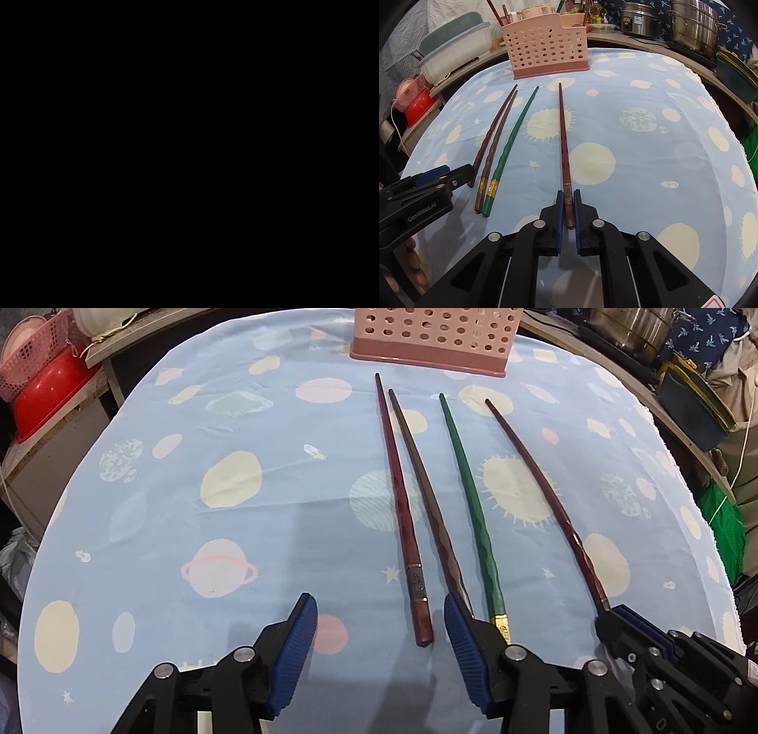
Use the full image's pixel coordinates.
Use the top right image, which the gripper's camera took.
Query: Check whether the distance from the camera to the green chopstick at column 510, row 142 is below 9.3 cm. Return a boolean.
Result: false
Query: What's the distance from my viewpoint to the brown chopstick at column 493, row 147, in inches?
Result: 6.8 in, roughly.
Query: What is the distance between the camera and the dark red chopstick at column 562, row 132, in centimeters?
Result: 17.2 cm.
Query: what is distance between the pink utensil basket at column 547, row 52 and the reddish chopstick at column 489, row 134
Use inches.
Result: They're about 8.4 in apart.
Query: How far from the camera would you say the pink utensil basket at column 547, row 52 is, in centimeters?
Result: I'd say 25.1 cm.
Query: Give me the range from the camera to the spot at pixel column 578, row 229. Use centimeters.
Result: I'd estimate 7.5 cm.
